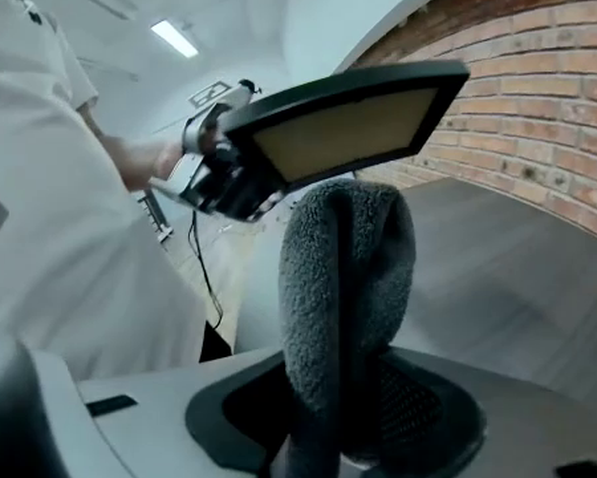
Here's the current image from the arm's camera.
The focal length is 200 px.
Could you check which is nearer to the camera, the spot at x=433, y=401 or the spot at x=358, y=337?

spot at x=433, y=401

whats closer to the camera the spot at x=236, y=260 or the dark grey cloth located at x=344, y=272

dark grey cloth located at x=344, y=272

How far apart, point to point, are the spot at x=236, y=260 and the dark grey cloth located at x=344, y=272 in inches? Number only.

95.9

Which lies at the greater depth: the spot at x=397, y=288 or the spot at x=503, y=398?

spot at x=397, y=288

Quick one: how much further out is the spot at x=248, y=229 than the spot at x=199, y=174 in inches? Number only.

114.7

